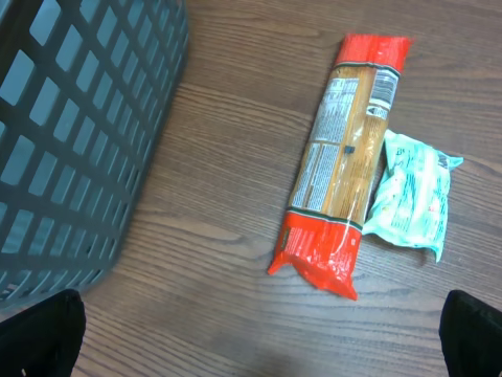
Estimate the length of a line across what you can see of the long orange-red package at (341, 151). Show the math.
Actual span ~ 28.4 cm
Edges: (313, 284), (366, 35)
Apparent span = sqrt((366 - 313)**2 + (284 - 35)**2) = 255 px
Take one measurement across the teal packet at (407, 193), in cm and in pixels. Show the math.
Actual span ~ 6.7 cm
Edges: (378, 187), (447, 203)
Apparent span = sqrt((447 - 378)**2 + (203 - 187)**2) = 71 px
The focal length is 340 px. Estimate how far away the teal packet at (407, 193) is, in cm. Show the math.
Depth = focal length * actual span / apparent span = 340 * 6.7 / 71 = 32.1 cm
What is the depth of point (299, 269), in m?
0.338
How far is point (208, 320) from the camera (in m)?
0.348
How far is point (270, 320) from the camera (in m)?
0.344
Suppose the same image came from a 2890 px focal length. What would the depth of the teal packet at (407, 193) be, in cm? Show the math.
Depth = focal length * actual span / apparent span = 2890 * 6.7 / 71 = 272.7 cm
